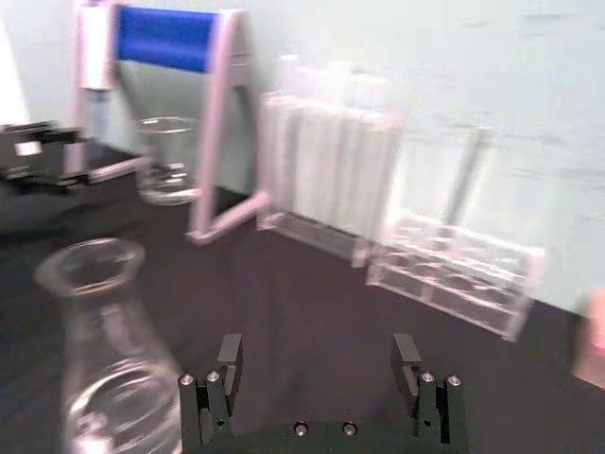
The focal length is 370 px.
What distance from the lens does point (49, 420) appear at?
26.8 centimetres

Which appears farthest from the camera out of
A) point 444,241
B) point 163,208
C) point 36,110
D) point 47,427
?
point 36,110

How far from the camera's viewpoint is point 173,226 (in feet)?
1.692

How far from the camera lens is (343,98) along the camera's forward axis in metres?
0.424

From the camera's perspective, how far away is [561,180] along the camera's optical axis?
1.222ft

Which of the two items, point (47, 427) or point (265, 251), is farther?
point (265, 251)

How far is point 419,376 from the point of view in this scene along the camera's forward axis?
0.139m

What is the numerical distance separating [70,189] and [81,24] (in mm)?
289

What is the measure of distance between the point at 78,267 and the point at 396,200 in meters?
0.376

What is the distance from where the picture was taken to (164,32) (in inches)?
18.15

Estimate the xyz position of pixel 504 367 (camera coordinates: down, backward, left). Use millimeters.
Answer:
(130, -341, -189)

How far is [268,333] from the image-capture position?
357 millimetres

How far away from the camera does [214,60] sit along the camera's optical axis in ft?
1.382

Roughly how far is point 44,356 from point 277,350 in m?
0.199

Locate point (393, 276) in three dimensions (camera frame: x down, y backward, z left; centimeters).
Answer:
(5.9, -44.1, -11.1)

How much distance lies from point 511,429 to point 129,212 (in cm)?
51.8

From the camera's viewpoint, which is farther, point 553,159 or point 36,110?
point 36,110

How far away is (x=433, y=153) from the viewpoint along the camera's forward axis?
1.424ft

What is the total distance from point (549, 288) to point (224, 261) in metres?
0.377

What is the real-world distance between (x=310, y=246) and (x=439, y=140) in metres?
0.205

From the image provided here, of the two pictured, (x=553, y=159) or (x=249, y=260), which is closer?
(x=553, y=159)

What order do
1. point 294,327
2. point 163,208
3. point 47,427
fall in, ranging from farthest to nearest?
point 163,208, point 294,327, point 47,427

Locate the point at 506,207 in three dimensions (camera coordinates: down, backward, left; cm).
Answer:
(-2.2, -41.1, -22.9)
